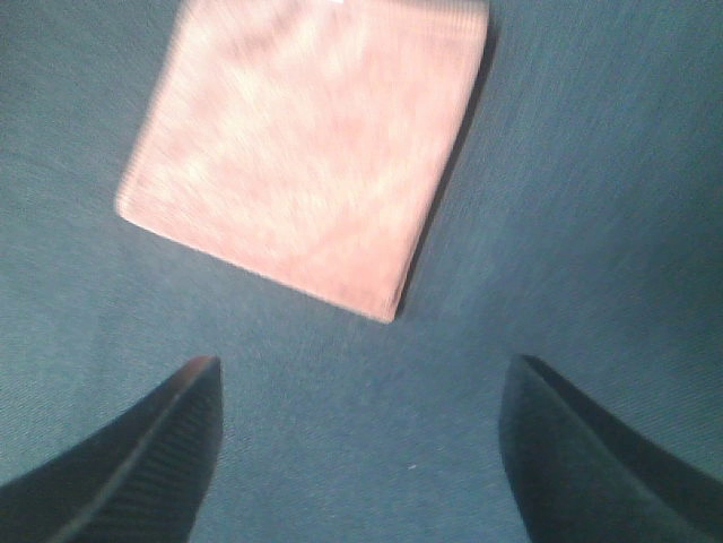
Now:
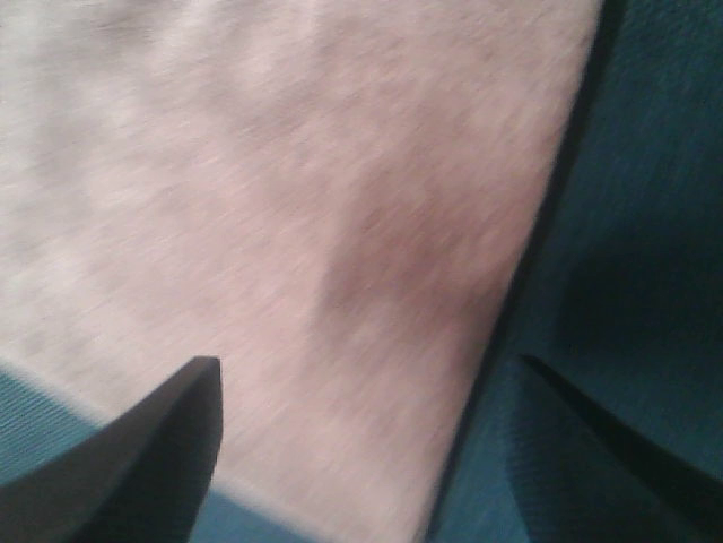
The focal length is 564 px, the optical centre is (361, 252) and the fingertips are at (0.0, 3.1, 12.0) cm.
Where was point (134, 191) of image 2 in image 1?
[250, 125]
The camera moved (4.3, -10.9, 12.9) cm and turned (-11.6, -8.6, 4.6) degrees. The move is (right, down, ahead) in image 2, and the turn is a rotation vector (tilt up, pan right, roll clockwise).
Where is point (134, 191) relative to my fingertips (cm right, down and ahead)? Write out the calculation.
In image 1: (250, 125)
Lens distortion: small
Corrected for the turn = (250, 125) rotated by (11.6, 8.6, -4.6) degrees = (317, 8)
Parallax in x = 317 − 134 = 183 px
Pixels from centre = 317 − 361 = -44 px
Depth = (focal length × move right − pixels from centre × move ahead) / parallax = (564 × 4.3 − (-44) × 12.9) / 183 = (2425.2 − (-567.6)) / 183 = 2992.8 / 183 = 16.4 cm
Right of the camera = (x − centre x) × depth / focal length = (134 − 361) × 16.4 / 564 = -6.6 cm
Down from the camera = (y − centre y) × depth / focal length = (191 − 252) × 16.4 / 564 = -1.8 cm
From the fingertips = (right, down, depth) − fingertips = (-6.6, -1.8, 16.4) − (0.0, 3.1, 12.0) = (-6.6, -4.9, 4.4) cm
Is that point where the fingertips would close? no
